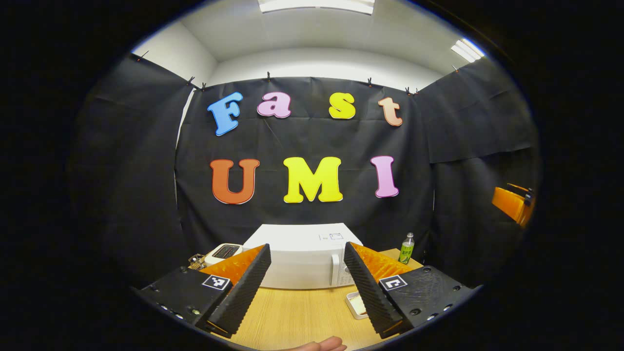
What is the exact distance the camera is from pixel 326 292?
440 mm

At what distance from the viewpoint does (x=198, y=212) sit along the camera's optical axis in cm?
75.1

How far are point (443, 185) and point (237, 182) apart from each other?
4.299 ft

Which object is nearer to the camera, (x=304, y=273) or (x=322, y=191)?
(x=304, y=273)

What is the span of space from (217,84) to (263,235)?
128.6 cm

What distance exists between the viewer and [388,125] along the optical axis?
0.942m

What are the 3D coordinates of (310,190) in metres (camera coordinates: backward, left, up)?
(-0.876, 0.001, -0.080)

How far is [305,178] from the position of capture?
0.882m

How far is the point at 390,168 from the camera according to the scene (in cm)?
89.7

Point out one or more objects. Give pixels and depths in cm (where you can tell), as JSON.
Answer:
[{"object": "closed white box-shaped microwave oven", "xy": [302, 261], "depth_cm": 43.5}, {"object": "small black-and-white square marker", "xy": [216, 282]}]

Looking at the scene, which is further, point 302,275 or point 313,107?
point 313,107

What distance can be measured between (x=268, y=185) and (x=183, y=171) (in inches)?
22.96

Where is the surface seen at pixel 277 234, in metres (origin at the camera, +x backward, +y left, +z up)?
(-0.578, 0.134, -0.257)

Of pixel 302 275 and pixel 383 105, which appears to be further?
pixel 383 105

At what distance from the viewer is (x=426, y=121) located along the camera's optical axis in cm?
88.3

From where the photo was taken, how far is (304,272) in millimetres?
438

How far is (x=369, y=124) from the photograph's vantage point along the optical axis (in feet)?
3.043

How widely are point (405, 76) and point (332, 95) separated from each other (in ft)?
3.527
